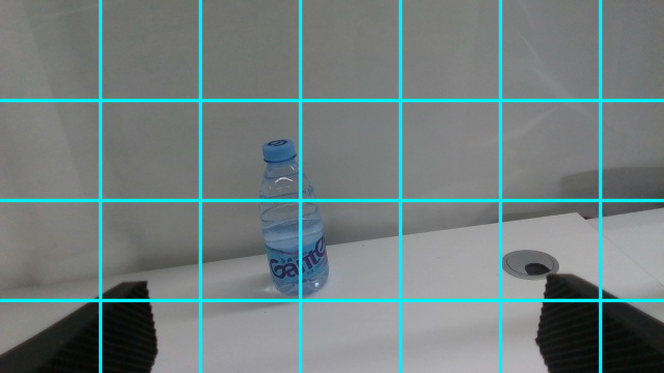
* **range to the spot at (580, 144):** 627 mm
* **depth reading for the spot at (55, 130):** 558 mm
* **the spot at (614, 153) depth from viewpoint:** 637 mm
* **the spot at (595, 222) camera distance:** 596 mm
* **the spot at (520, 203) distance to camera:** 650 mm
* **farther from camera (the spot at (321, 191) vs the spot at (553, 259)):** the spot at (321, 191)
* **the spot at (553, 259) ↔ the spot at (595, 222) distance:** 133 mm
